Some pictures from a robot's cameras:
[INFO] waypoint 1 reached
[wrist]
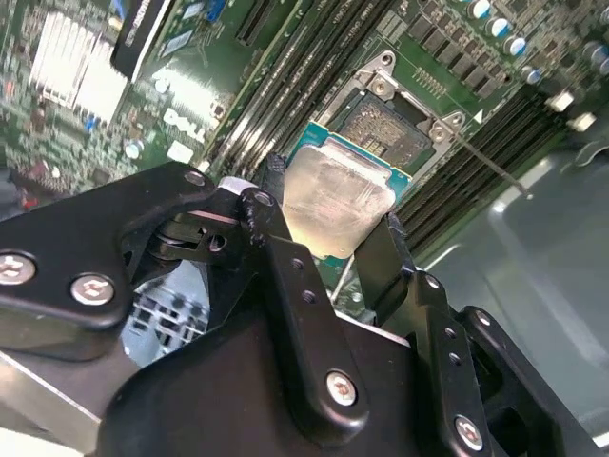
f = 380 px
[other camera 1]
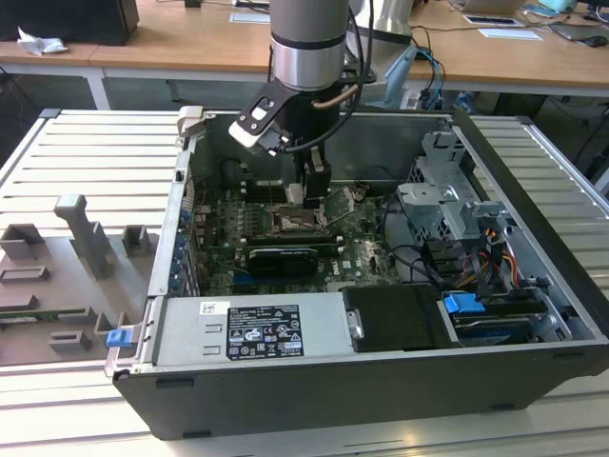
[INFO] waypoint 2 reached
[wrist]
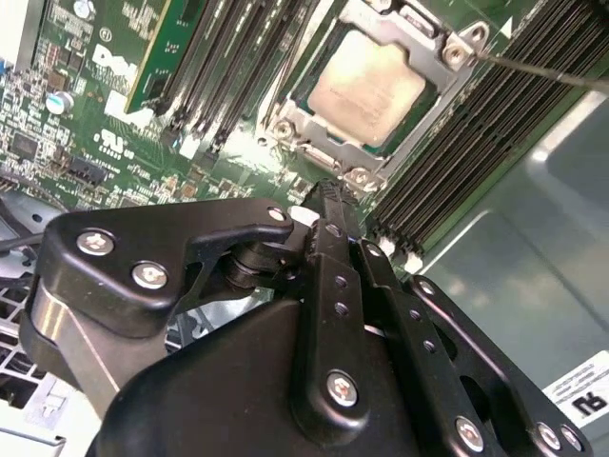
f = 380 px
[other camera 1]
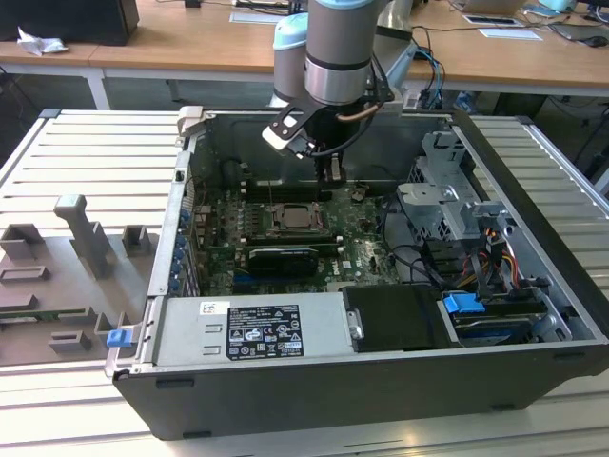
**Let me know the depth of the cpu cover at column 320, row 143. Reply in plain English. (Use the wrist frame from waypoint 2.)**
In camera coordinates, the cpu cover at column 320, row 143 has a depth of 18.6 cm.

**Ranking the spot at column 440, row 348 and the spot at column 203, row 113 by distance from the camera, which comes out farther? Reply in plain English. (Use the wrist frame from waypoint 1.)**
In terms of distance to the camera, between the spot at column 440, row 348 and the spot at column 203, row 113 the larger belongs to the spot at column 203, row 113.

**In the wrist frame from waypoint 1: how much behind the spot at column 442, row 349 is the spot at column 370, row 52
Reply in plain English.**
The spot at column 370, row 52 is more remote from the camera than the spot at column 442, row 349 by 11.4 cm.

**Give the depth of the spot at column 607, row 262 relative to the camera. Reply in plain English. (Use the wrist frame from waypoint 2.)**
By my estimate, the spot at column 607, row 262 is 13.8 cm from the camera.

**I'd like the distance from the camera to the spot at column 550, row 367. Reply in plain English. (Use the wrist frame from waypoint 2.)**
The spot at column 550, row 367 has a depth from the camera of 13.8 cm.

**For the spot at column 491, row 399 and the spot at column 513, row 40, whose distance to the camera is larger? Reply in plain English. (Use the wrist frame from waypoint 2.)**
Depth comparison of the spot at column 491, row 399 and the spot at column 513, row 40: the farther is the spot at column 513, row 40.

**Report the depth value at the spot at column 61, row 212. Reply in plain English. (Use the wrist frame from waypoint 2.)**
The estimated depth of the spot at column 61, row 212 from the camera is 22.1 cm.

